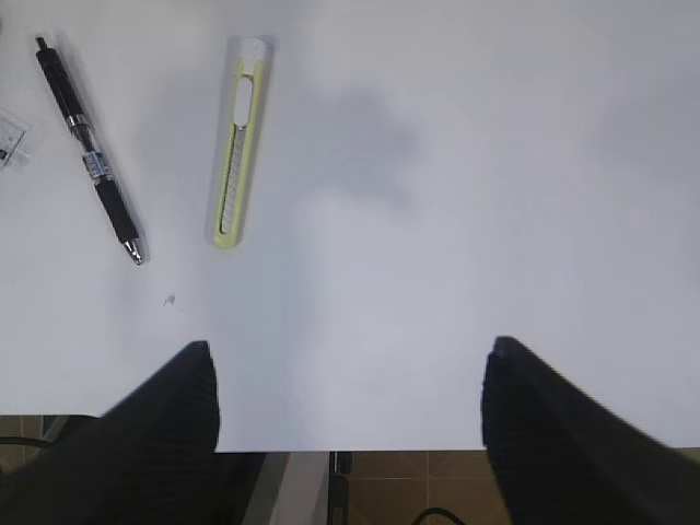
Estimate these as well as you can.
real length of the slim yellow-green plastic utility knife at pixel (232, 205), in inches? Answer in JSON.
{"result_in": 5.0}
